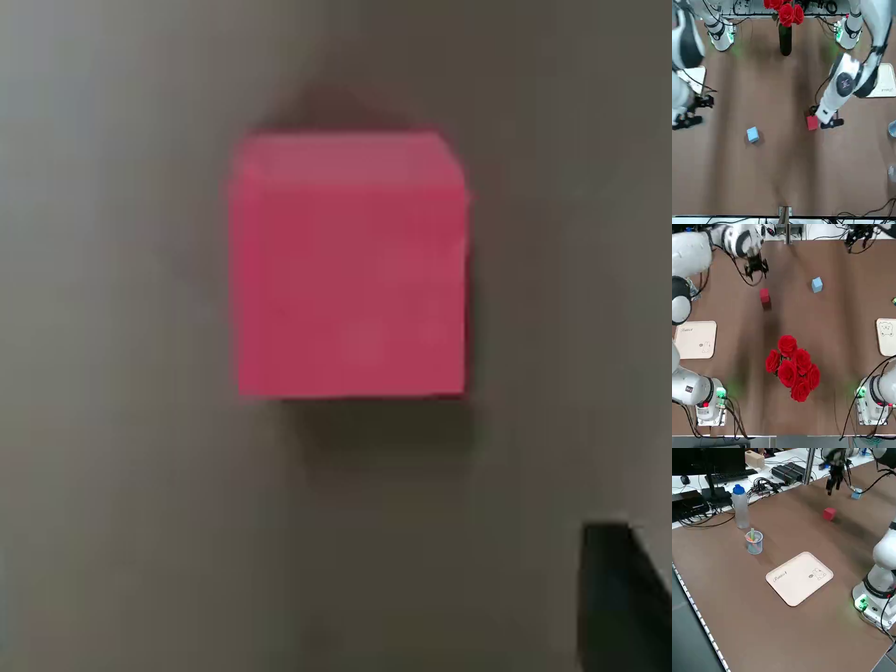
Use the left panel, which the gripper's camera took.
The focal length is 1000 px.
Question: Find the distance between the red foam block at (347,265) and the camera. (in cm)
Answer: 25.2 cm

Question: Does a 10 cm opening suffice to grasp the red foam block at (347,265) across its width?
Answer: yes

